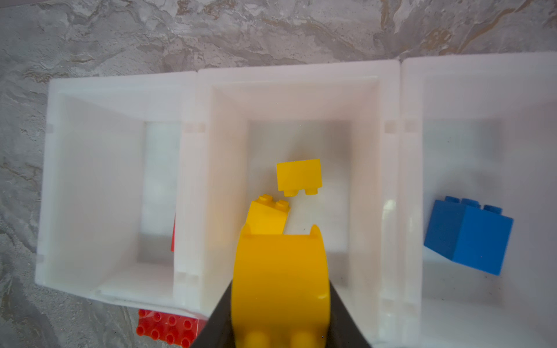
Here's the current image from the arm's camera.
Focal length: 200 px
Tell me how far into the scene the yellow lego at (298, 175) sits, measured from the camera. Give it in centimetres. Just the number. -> 14.1
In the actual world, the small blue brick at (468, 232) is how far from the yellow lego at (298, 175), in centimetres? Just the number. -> 12.3
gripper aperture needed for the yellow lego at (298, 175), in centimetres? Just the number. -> 1.9
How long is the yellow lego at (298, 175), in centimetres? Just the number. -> 3.1
